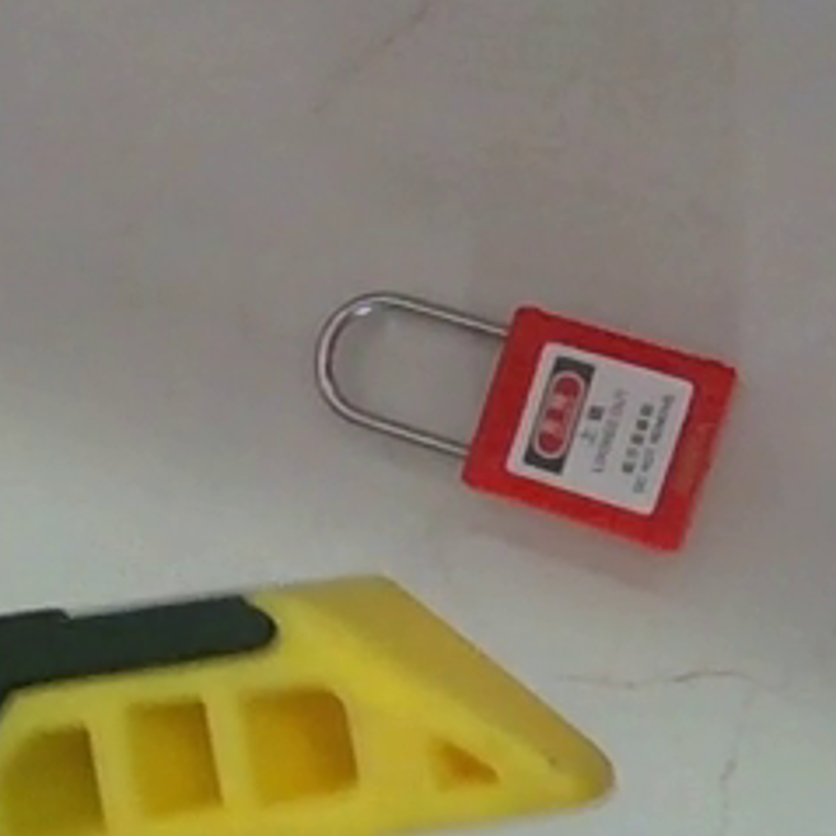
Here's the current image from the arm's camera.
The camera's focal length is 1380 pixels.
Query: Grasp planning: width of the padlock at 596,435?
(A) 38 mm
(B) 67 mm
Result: (A) 38 mm
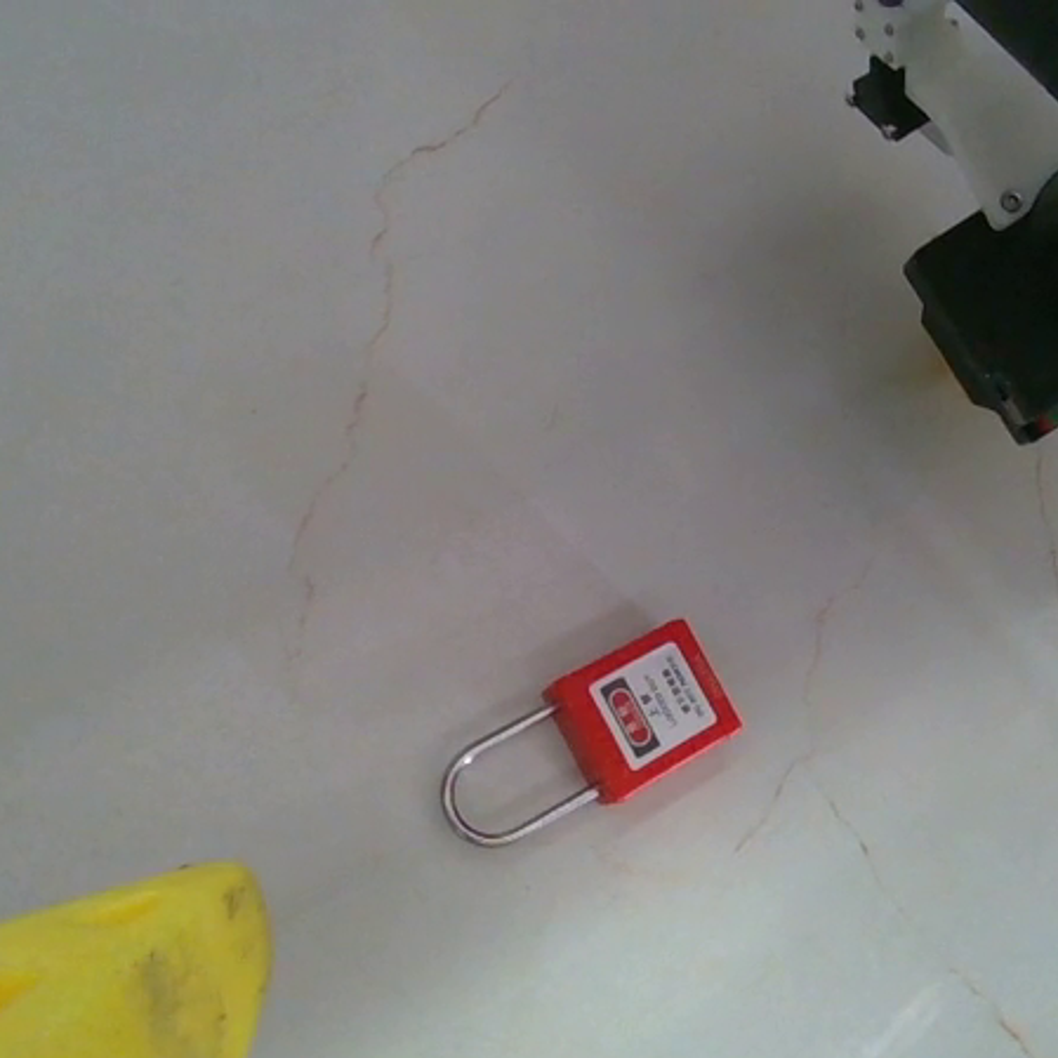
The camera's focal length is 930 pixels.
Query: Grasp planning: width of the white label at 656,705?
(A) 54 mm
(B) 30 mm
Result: (B) 30 mm
